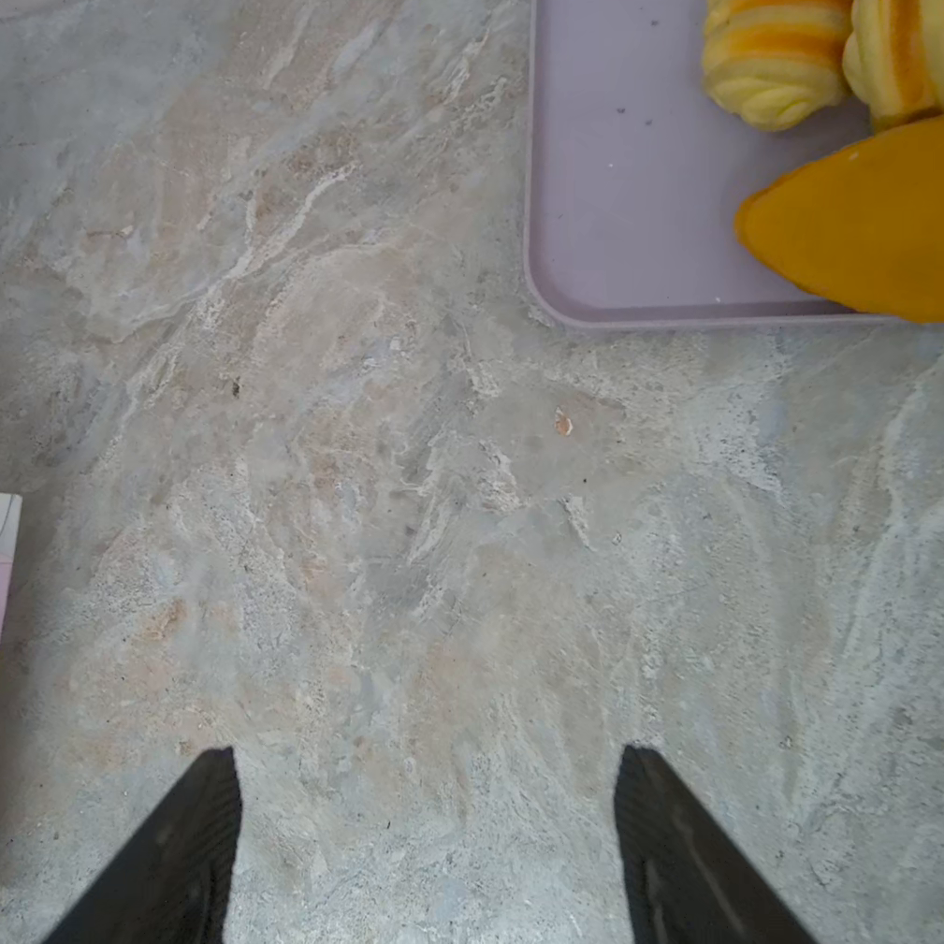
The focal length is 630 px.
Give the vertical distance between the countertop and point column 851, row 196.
It's 4.5cm up.
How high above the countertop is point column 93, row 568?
Its height is 0.0cm.
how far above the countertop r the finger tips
The drop is 19.4cm.
